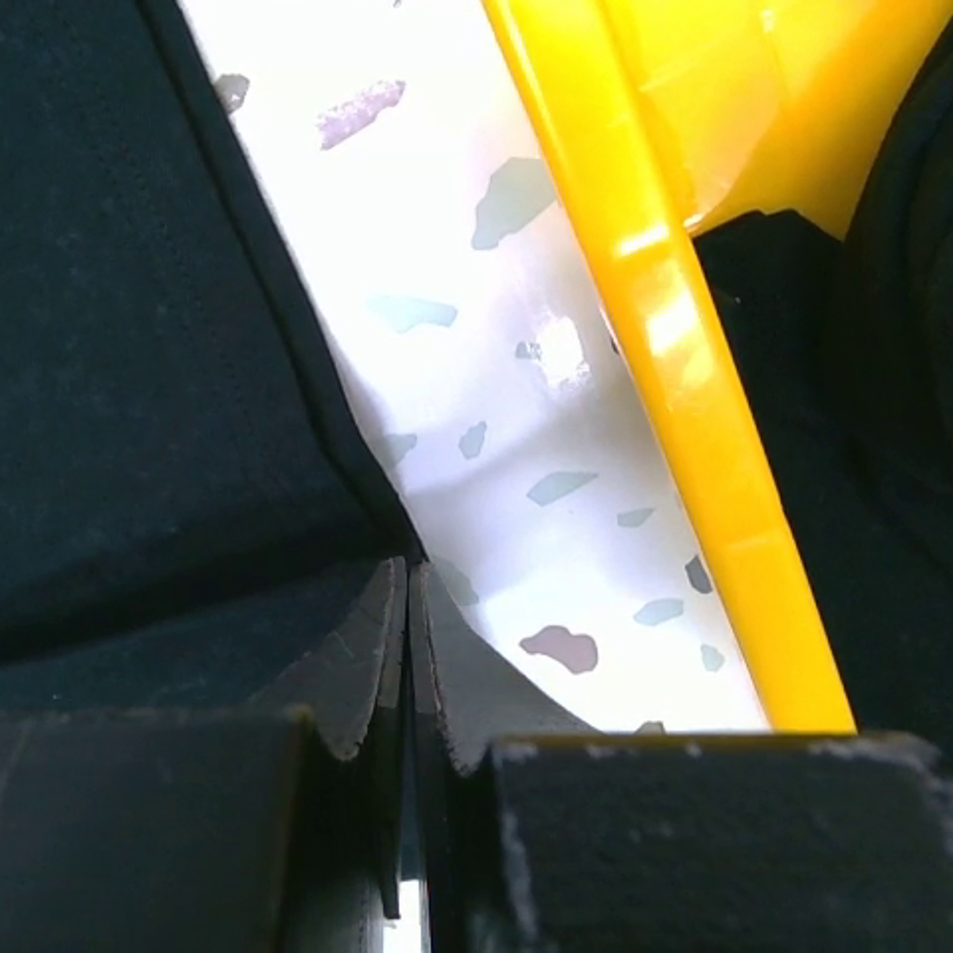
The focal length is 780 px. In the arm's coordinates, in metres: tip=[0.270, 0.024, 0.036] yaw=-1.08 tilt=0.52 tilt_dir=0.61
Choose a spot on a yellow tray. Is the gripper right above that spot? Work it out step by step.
Yellow tray: pixel (683, 114)
Spot straight below the gripper: (417, 523)
Offset right in the image ~ 0.047 m
Offset up in the image ~ 0.084 m
Image right, in the arm's axes = (cos(yaw), sin(yaw)) = (cos(-1.08), sin(-1.08)) = (0.471, -0.882)
Image up, in the arm's axes = (-sin(yaw), cos(yaw)) = (0.882, 0.471)
Move = offset right * image right + offset up * image up = 0.047 * (0.471, -0.882) + 0.084 * (0.882, 0.471) = (0.096, -0.002) m
Target = tip + move = (0.270, 0.024) + (0.096, -0.002) = (0.366, 0.022) m
Length of the move = sqrt(0.096**2 + (-0.002)**2) = 0.096 m
Lined up (within 0.02 m)? 0.096 >= 0.02, so no
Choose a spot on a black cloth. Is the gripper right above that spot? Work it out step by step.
Black cloth: pixel (56, 417)
Spot straight below the gripper: (417, 523)
Offset right in the image ~ -0.079 m
Offset up in the image ~ 0.024 m
Image right, in the arm's axes = (cos(yaw), sin(yaw)) = (cos(-1.08), sin(-1.08)) = (0.471, -0.882)
Image up, in the arm's axes = (-sin(yaw), cos(yaw)) = (0.882, 0.471)
Move = offset right * image right + offset up * image up = -0.079 * (0.471, -0.882) + 0.024 * (0.882, 0.471) = (-0.016, 0.081) m
Target = tip + move = (0.270, 0.024) + (-0.016, 0.081) = (0.254, 0.105) m
Length of the move = sqrt((-0.016)**2 + 0.081**2) = 0.083 m
Lined up (within 0.02 m)? 0.083 >= 0.02, so no
